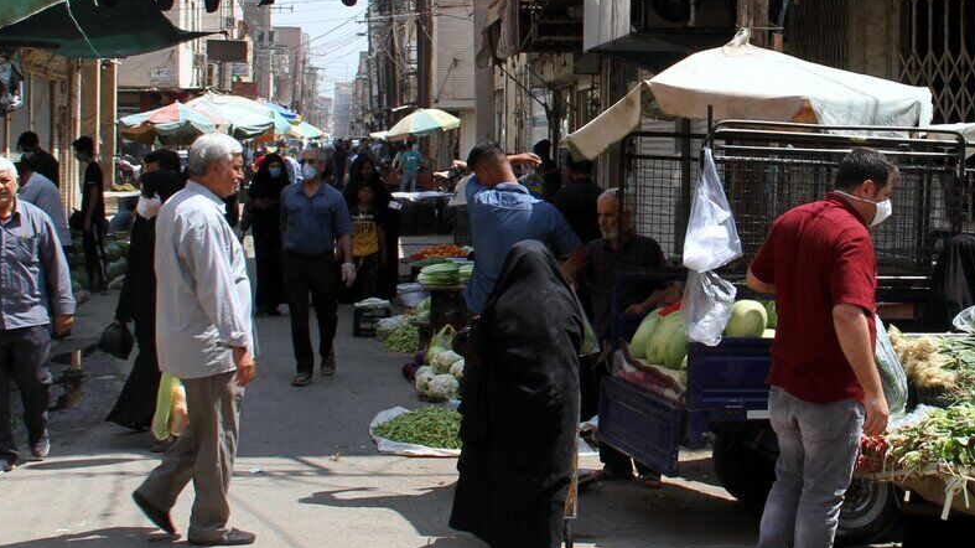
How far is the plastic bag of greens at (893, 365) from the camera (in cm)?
569.5
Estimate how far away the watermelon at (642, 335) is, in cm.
743.8
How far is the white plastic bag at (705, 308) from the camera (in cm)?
642.2
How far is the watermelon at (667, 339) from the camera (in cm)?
712.9
